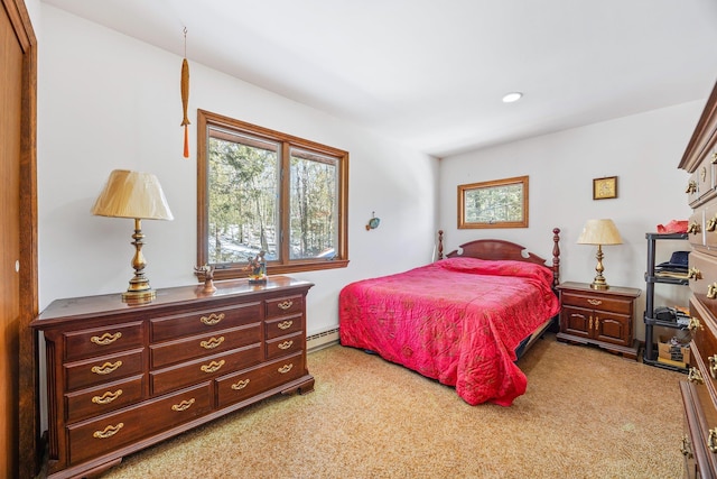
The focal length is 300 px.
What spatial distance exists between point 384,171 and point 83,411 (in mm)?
3371

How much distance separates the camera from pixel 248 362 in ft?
6.40

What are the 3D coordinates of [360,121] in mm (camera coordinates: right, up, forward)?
(19, 1324, 3389)

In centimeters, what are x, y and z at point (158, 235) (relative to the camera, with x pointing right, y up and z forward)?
(-136, 3, 204)

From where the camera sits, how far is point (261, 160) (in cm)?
270

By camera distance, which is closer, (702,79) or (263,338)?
(263,338)

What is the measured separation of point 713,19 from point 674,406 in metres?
2.40

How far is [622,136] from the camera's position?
3201 millimetres

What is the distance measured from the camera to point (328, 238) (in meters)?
3.30

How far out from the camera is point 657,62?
219 cm

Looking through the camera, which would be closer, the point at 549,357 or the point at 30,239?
the point at 30,239

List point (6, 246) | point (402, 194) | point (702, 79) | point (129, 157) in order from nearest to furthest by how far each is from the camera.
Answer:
point (6, 246)
point (129, 157)
point (702, 79)
point (402, 194)

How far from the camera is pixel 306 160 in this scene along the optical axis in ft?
10.1

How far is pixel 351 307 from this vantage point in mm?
3049

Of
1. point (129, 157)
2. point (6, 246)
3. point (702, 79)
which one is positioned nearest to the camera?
point (6, 246)

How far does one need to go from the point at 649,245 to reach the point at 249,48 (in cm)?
369

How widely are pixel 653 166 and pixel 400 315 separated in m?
2.99

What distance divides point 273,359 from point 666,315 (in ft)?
11.1

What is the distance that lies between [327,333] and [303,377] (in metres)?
0.87

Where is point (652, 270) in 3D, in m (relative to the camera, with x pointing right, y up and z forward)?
(2.62, -0.28, 2.68)

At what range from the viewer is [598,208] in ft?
11.0

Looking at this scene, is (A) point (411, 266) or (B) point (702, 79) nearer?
(B) point (702, 79)

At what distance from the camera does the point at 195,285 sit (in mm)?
2154
